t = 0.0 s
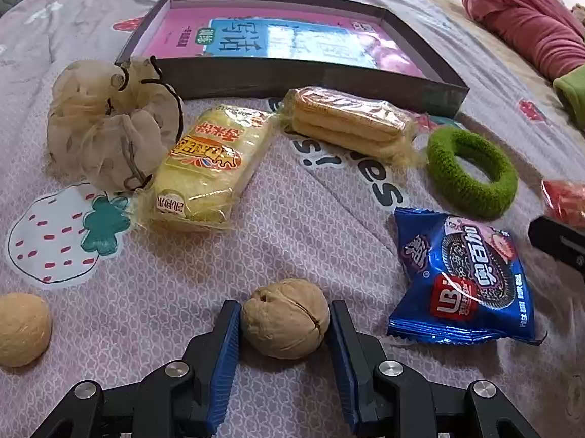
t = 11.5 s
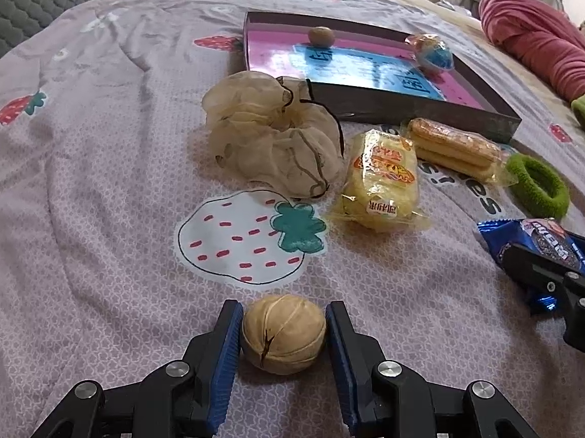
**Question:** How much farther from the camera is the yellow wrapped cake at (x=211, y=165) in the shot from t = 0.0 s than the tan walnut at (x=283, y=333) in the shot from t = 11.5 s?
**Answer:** 3.1 centimeters

